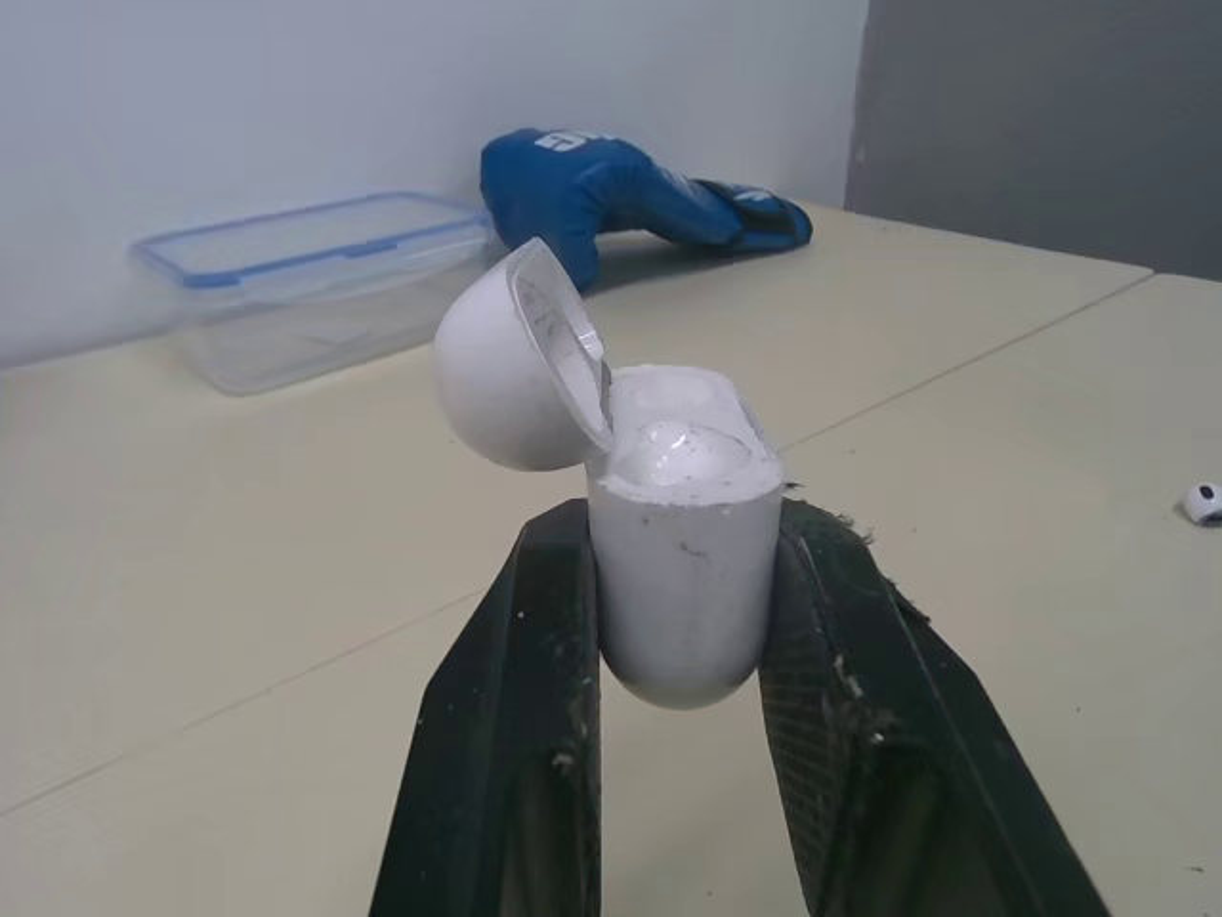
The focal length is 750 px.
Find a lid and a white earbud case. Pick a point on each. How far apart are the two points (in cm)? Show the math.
Lid: pixel (508, 356), depth ≈ 7.0 cm
White earbud case: pixel (680, 516), depth ≈ 7.2 cm
Difference in the image plane ≈ 2.2 cm
Depth difference = 7.2 - 7.0 = 0.2 cm
Straight-line distance = √(difference in the image plane² + depth difference²) = √(2.2² + 0.2²) = 2.2 cm
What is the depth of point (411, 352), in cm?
49.4
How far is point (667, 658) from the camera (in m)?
0.078
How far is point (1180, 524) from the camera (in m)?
0.291
